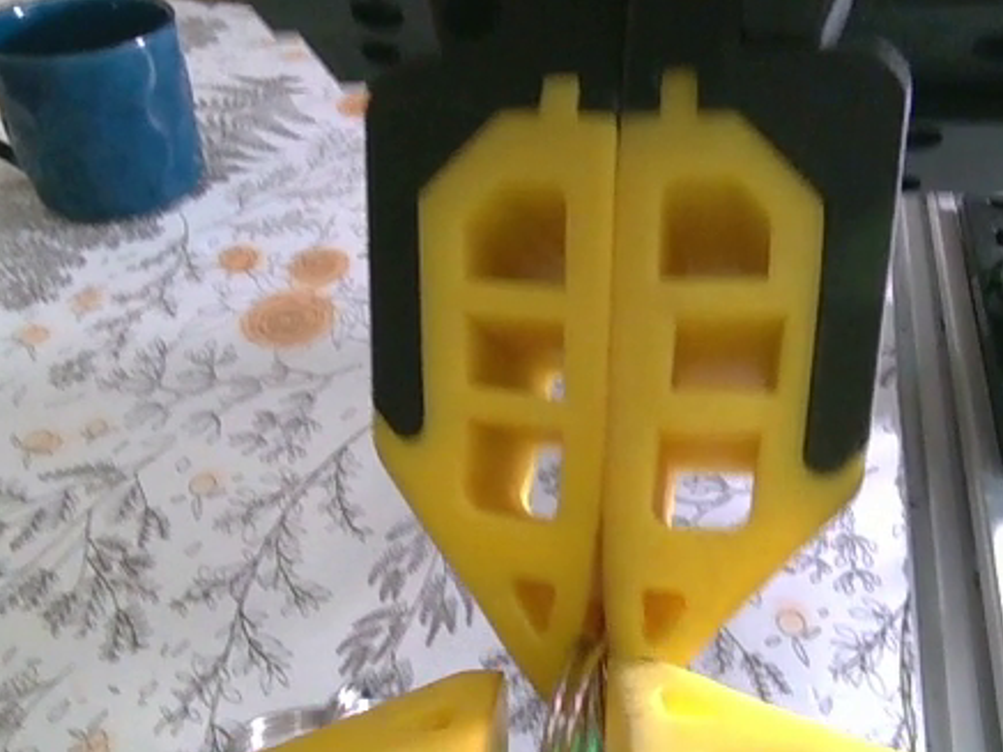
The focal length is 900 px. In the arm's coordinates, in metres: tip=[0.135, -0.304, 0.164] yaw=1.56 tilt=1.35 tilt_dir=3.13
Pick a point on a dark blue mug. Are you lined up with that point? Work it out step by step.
Dark blue mug: at (86, 79)
Where the gripper would land if lowered straight down: (558, 708)
Gap right in the picture ≈ -0.199 m
Gap up in the picture ≈ 0.332 m
Picture right, in the arm's axes = (cos(yaw), sin(yaw)) = (cos(1.56), sin(1.56)) = (0.011, 1.000)
Picture up, in the arm's axes = (-sin(yaw), cos(yaw)) = (-1.000, 0.011)
Move = gap right · picture right + gap up · picture up = -0.199 · (0.011, 1.000) + 0.332 · (-1.000, 0.011) = (-0.334, -0.195) m
New position = tip + move = (0.135, -0.304) + (-0.334, -0.195) = (-0.199, -0.499) m
Distance to move = √((-0.334)² + (-0.195)²) = 0.387 m
Lined up (within 0.02 m)? 0.387 ≥ 0.02, so no
